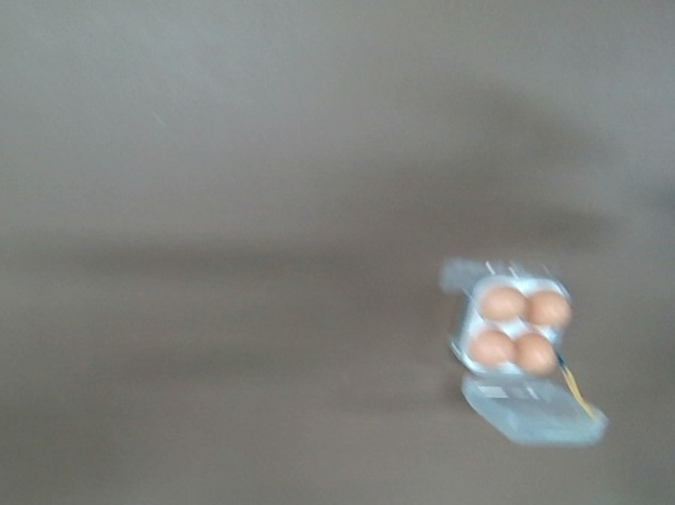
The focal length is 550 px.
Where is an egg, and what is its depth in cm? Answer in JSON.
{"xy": [537, 359], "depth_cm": 55.4}
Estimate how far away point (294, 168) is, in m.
0.50
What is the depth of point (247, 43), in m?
0.45
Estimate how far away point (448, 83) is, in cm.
49.0
